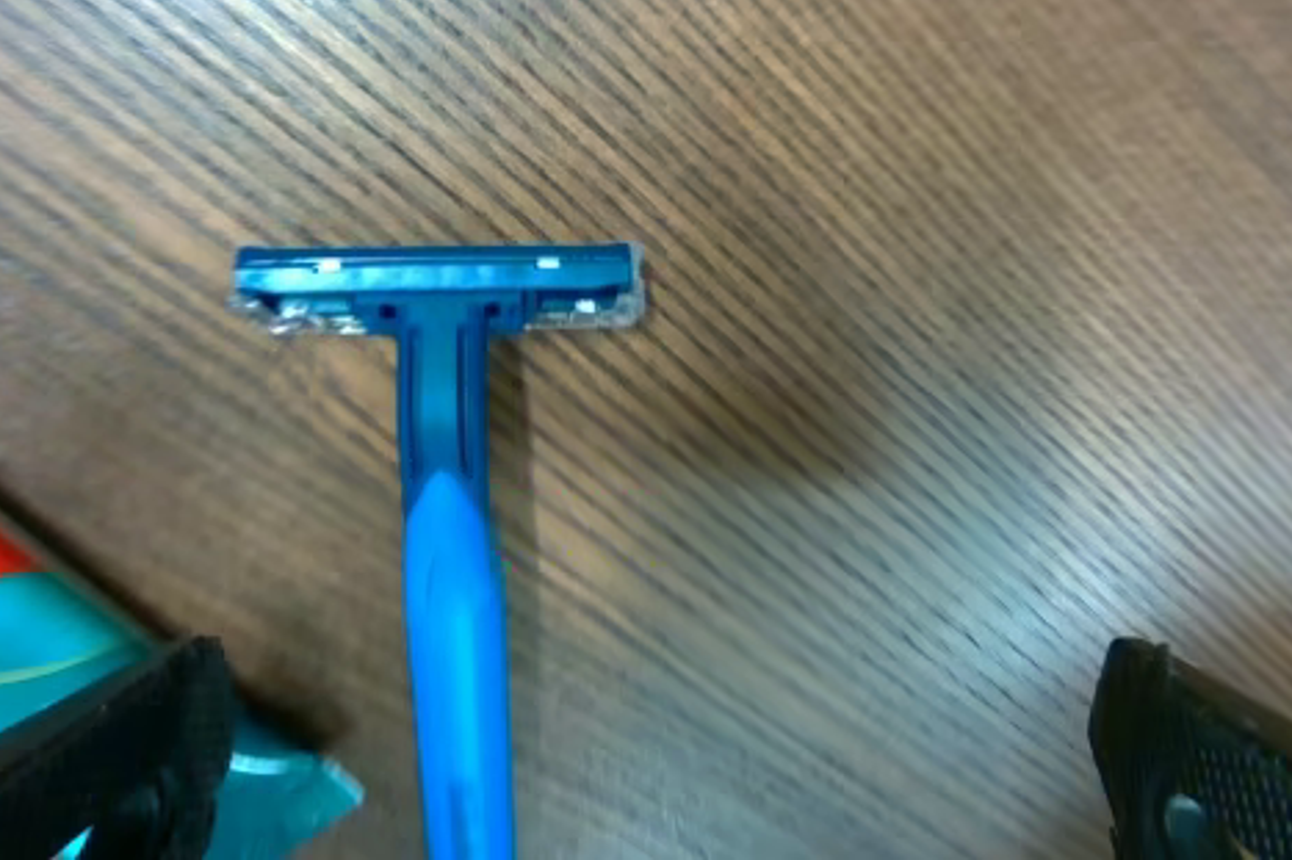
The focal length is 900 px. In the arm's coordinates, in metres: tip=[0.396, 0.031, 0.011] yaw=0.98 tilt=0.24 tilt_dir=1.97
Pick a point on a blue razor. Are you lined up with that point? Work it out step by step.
Blue razor: at (441, 297)
Where the gripper would land: (637, 573)
Gap right in the image ≈ -0.022 m
Gap up in the image ≈ 0.040 m
Image right, in the arm's axes = (cos(yaw), sin(yaw)) = (cos(0.98), sin(0.98)) = (0.557, 0.830)
Image up, in the arm's axes = (-sin(yaw), cos(yaw)) = (-0.830, 0.557)
Move = gap right × image right + gap up × image up = -0.022 × (0.557, 0.830) + 0.040 × (-0.830, 0.557) = (-0.045, 0.004) m
New position = tip + move = (0.396, 0.031) + (-0.045, 0.004) = (0.351, 0.035) m
Distance to move = √((-0.045)² + 0.004²) = 0.045 m
Lined up (within 0.02 m)? 0.045 ≥ 0.02, so no
